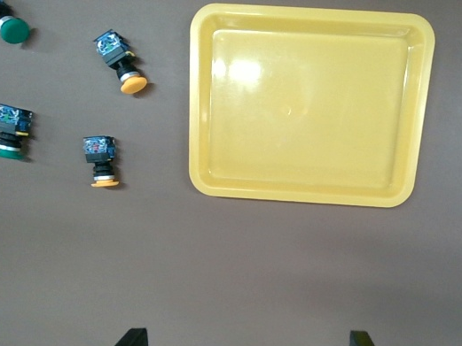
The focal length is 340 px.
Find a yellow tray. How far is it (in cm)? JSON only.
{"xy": [309, 97], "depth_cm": 50.6}
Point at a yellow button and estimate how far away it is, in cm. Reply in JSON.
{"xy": [133, 84], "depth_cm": 49.1}
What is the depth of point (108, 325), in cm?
59.7
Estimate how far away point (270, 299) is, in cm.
57.4
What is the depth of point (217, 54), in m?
0.500
